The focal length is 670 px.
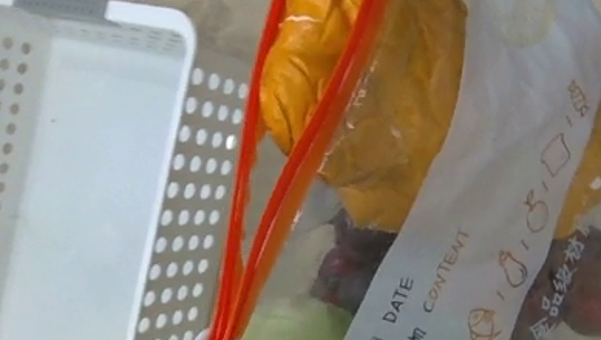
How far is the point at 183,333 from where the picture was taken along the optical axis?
384 millimetres

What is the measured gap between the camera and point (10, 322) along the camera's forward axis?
0.498 meters

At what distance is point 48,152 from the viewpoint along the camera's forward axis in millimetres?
488

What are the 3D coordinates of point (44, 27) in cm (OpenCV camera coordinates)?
(-18.4, -10.3, 47.0)

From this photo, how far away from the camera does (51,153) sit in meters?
0.487

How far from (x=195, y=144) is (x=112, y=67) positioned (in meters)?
0.144

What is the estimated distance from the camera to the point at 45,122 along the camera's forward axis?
49.3 centimetres

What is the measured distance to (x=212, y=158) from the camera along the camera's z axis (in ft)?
1.231

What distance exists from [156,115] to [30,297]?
0.587 feet

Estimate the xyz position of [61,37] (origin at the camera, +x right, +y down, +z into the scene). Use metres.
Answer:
(-0.176, -0.097, 0.483)

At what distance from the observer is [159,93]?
0.443 metres

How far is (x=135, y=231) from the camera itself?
44.4 cm

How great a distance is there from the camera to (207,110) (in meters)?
0.359

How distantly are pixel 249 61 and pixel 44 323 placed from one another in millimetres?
251

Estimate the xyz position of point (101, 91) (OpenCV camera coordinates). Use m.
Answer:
(-0.142, -0.055, 0.469)
